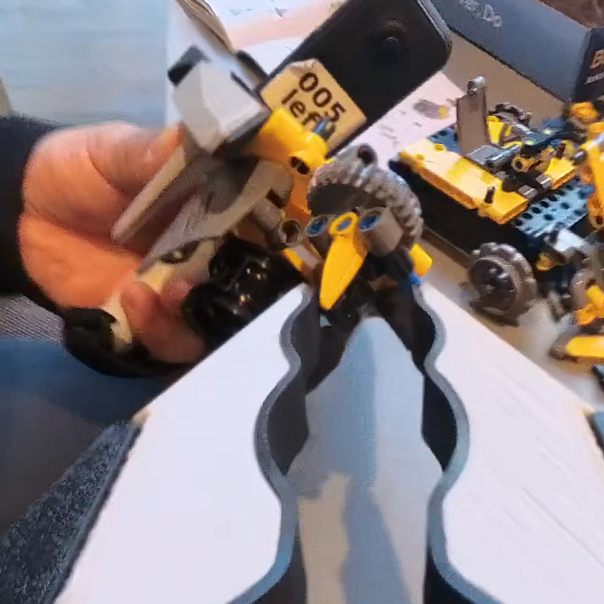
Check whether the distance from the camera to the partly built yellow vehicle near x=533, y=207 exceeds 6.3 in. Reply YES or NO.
YES.
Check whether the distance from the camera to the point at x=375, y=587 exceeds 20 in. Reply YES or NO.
NO.
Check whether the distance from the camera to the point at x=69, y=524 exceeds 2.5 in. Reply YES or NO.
YES.
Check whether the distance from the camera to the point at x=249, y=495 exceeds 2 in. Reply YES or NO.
YES.
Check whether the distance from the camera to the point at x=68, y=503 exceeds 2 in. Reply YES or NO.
YES.
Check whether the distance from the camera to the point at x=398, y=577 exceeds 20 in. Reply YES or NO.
NO.
